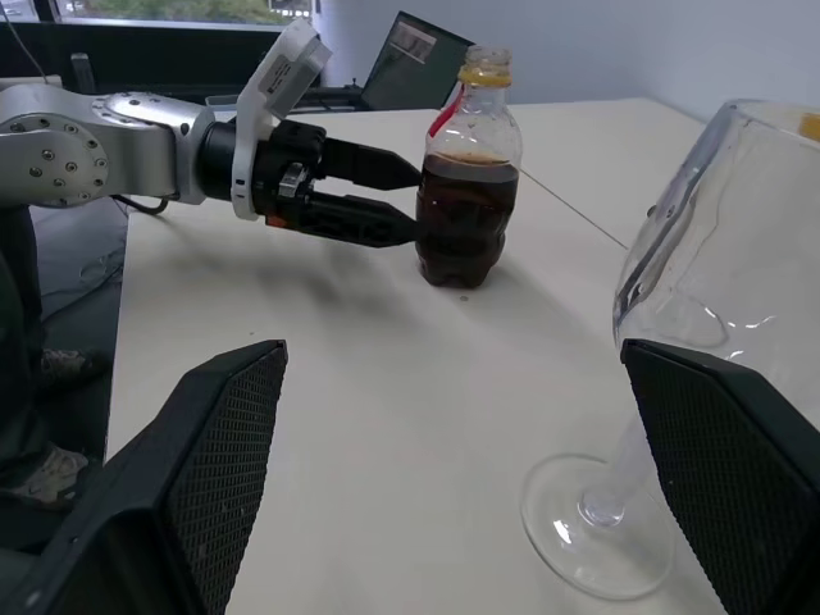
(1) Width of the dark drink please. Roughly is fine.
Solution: About 63 millimetres.
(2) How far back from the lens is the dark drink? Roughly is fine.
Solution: That's 330 millimetres.
